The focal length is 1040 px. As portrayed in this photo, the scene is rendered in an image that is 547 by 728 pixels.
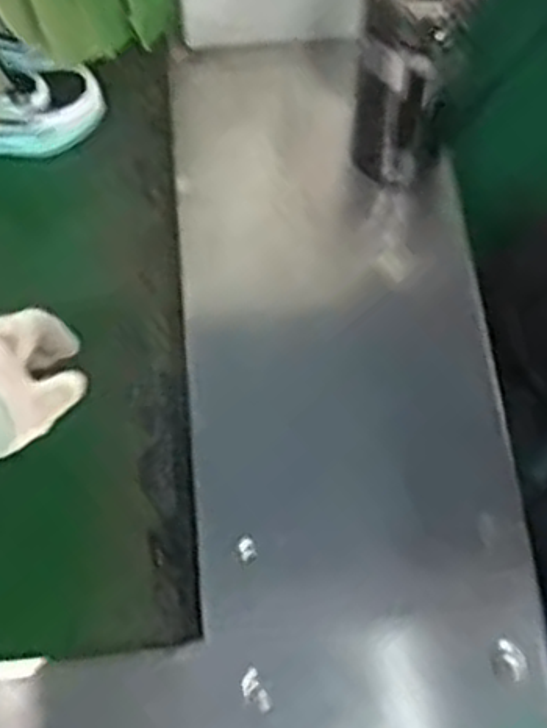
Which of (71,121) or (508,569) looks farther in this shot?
(71,121)

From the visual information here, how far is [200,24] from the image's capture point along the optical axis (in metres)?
0.924

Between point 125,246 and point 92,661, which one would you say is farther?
point 125,246

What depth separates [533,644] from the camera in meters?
0.742

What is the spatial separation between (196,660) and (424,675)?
0.160 metres

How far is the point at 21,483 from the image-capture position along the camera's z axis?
848mm

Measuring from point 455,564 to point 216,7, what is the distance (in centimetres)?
51.6

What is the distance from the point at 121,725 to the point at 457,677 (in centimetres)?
23.5

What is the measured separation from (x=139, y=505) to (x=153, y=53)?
41.5cm

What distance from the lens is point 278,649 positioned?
738 millimetres

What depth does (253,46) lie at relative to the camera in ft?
3.067

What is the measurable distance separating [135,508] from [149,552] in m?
0.038

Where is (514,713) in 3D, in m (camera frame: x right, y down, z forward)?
(0.165, 0.237, 0.732)

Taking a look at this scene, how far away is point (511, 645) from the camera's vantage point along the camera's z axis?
742 millimetres

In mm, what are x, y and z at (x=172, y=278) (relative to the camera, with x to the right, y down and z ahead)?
(-85, -72, 878)

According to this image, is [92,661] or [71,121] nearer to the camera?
[92,661]

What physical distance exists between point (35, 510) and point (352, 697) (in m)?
0.290

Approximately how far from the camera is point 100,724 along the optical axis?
2.441 ft

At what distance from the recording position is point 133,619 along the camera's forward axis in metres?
0.772

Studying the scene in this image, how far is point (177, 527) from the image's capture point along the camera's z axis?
80.6cm

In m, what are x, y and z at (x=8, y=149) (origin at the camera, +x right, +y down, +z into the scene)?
(-0.235, -0.191, 0.916)
